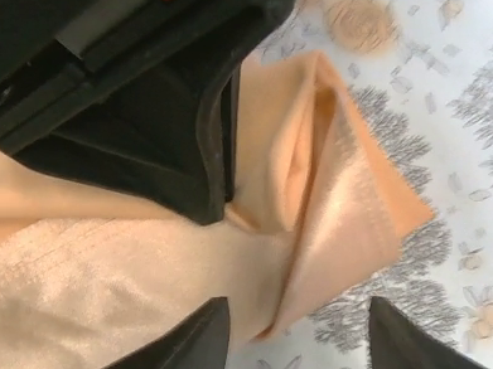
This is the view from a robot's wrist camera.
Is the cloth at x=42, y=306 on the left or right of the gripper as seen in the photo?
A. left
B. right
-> A. left
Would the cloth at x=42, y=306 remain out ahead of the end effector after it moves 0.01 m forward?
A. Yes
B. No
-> A. Yes
